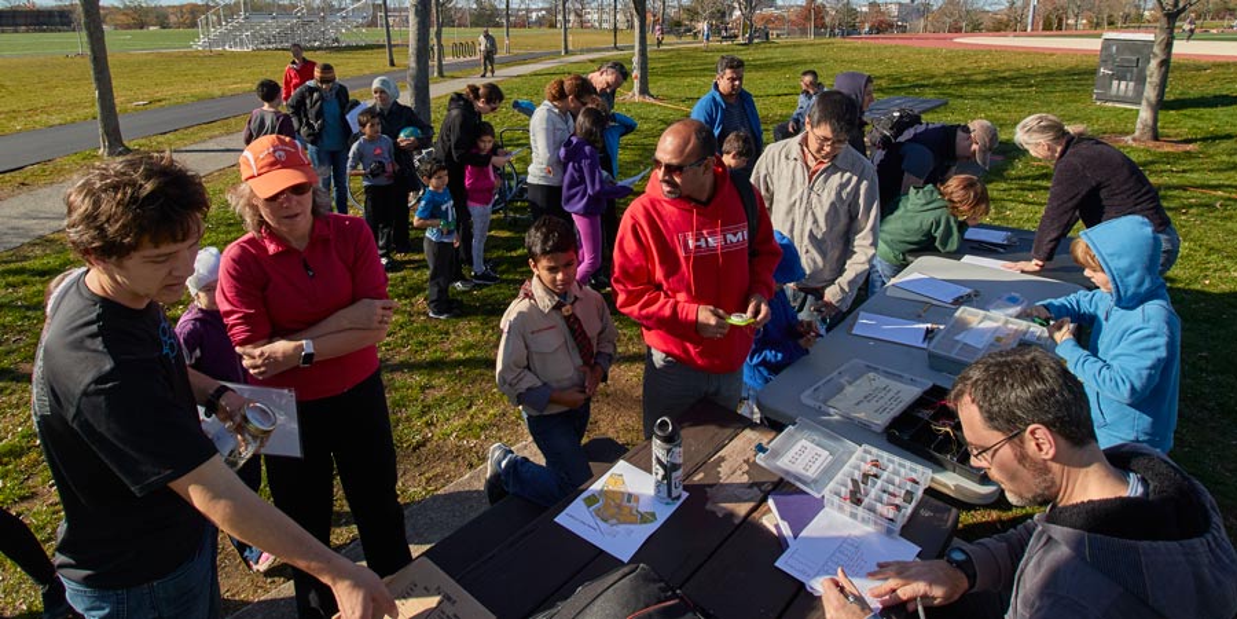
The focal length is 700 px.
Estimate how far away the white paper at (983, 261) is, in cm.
482.4
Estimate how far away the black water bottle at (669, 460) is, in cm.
230.7
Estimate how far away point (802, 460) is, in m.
2.555
